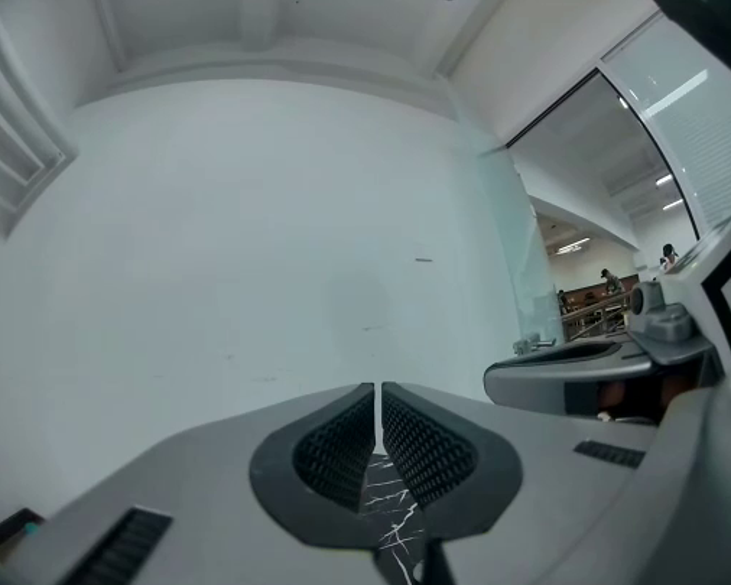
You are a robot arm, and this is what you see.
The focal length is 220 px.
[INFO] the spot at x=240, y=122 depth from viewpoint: 0.765 meters
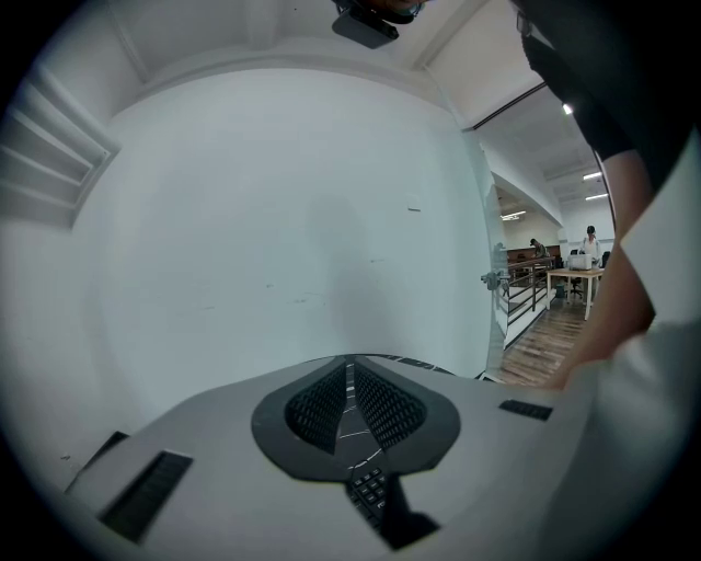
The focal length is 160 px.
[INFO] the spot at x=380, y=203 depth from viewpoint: 0.782 meters
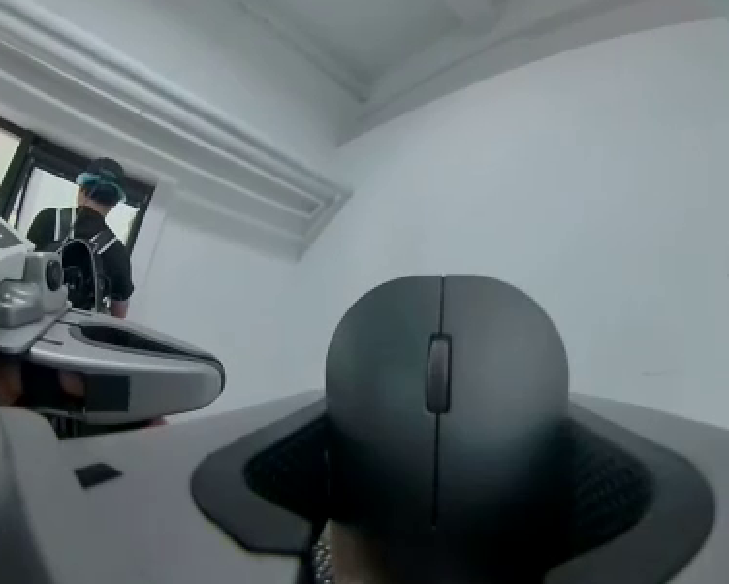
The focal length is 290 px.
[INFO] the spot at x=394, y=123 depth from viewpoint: 1.616 meters
